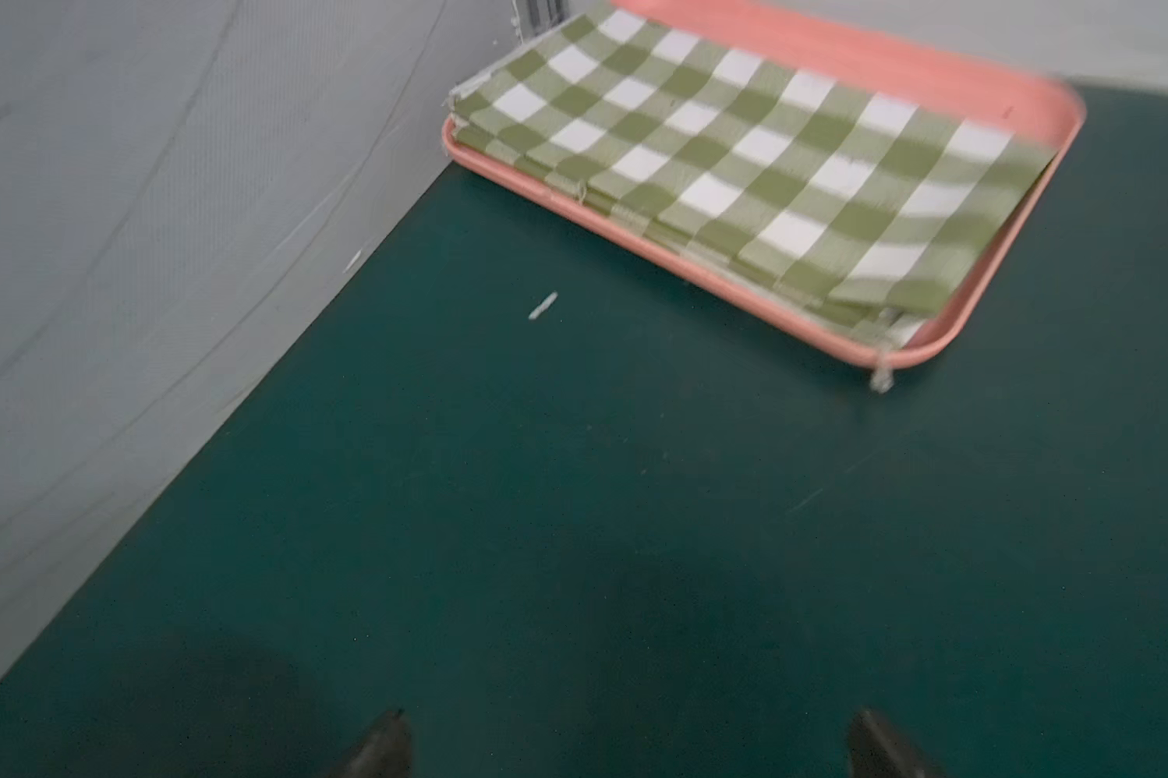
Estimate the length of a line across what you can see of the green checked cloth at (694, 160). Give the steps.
Actual size ≈ 29.8 cm
Edges: (461, 86), (982, 252)
Apparent size = √((982 − 461)² + (252 − 86)²) = 547 px
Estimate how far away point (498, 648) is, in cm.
17.6
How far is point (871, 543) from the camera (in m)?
0.182
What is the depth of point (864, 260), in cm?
22.8
